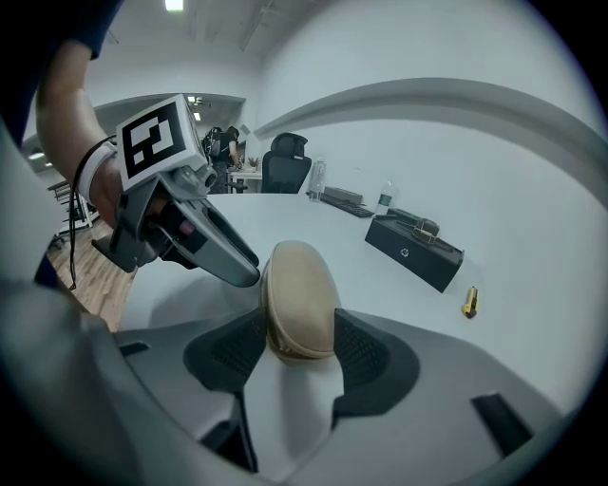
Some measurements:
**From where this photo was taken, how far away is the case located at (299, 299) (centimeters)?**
10.8 centimeters

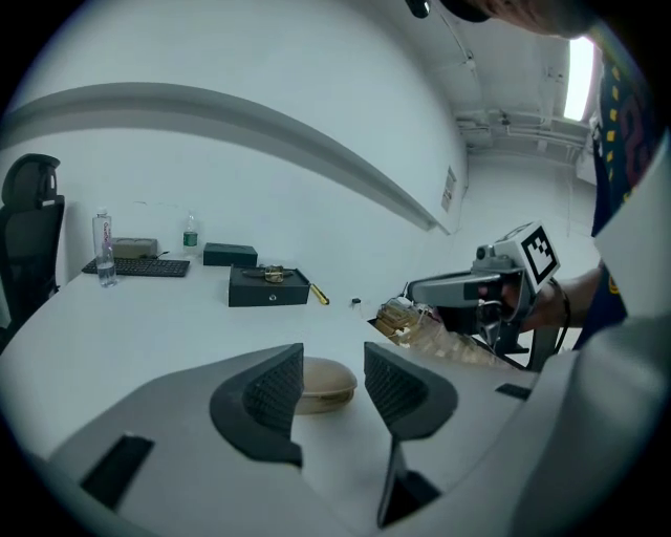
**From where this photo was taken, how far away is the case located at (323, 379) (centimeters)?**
21.1 centimeters

